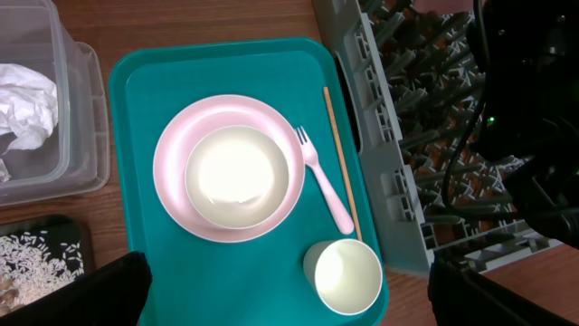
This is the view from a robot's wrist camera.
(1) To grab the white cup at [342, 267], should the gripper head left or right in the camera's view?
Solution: right
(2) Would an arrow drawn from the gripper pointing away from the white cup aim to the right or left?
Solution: left
